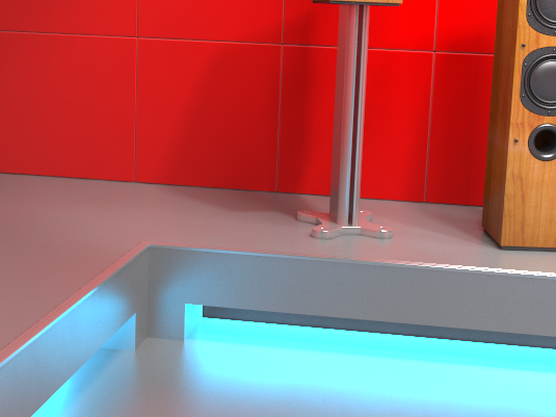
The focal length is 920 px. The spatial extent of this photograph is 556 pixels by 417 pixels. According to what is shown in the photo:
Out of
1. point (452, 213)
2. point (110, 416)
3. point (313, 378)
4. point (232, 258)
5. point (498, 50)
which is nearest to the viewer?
point (110, 416)

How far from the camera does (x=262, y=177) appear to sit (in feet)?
10.3

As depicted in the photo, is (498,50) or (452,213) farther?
(452,213)

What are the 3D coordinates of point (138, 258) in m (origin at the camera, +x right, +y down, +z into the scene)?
(-0.35, 0.12, 2.32)

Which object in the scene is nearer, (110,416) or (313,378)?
(110,416)

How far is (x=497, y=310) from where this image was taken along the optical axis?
2.28 m

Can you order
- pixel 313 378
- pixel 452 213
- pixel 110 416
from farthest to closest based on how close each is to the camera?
pixel 452 213 > pixel 313 378 > pixel 110 416

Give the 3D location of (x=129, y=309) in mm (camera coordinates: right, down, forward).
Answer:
(-362, 244, 2280)

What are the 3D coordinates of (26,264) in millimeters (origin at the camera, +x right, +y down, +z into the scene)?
(-587, 130, 2179)

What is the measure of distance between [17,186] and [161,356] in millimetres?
1028

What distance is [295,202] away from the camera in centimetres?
299

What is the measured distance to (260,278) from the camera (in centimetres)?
237

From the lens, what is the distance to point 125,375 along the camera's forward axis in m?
2.20

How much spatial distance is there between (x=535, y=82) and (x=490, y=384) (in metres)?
0.78

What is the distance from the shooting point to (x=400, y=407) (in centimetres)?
208

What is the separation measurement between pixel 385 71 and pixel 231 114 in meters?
0.54

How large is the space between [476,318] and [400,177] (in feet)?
2.78

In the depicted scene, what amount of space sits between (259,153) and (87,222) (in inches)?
28.4

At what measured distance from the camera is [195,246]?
93.8 inches

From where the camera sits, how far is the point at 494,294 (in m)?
2.28

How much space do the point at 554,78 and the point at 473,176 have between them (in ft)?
2.24

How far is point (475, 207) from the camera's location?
9.90ft
